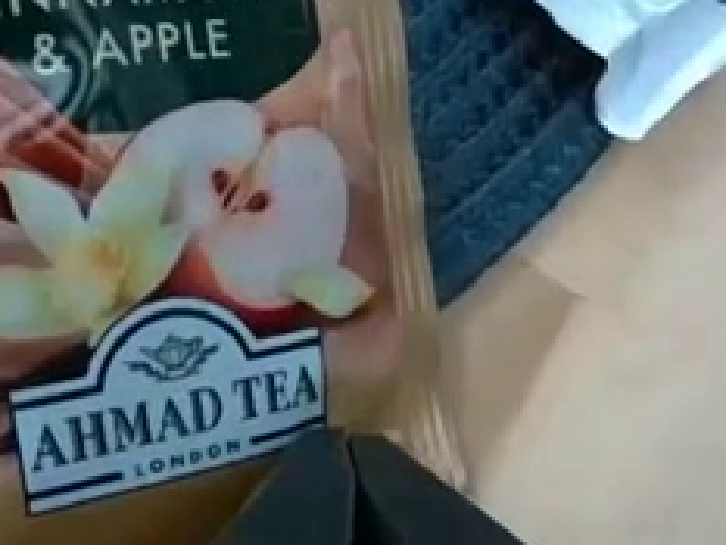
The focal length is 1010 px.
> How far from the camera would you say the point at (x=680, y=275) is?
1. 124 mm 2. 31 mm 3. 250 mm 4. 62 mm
1.
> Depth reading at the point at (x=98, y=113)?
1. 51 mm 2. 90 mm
2.
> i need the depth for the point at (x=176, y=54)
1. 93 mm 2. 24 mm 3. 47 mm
1.
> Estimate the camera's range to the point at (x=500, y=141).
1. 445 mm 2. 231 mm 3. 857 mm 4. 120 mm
4.
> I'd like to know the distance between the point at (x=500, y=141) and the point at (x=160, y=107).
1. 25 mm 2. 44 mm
2.
